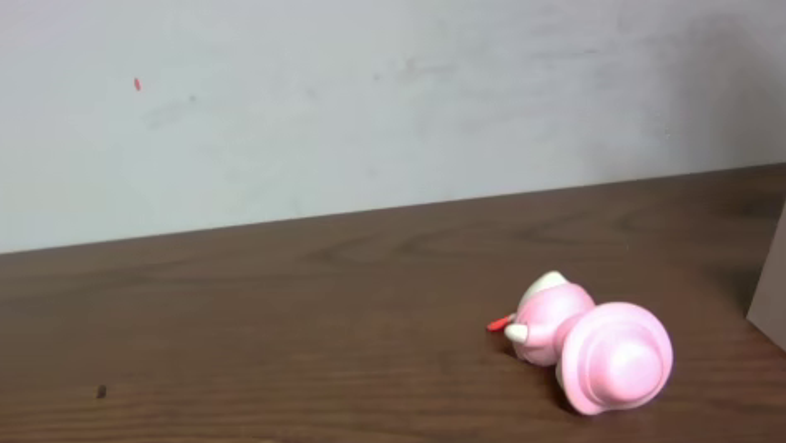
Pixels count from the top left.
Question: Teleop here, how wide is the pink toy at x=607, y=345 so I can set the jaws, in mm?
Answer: 55mm.

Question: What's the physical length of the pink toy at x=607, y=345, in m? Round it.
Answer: 0.10m.

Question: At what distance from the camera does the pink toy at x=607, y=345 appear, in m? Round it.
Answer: 0.29m.

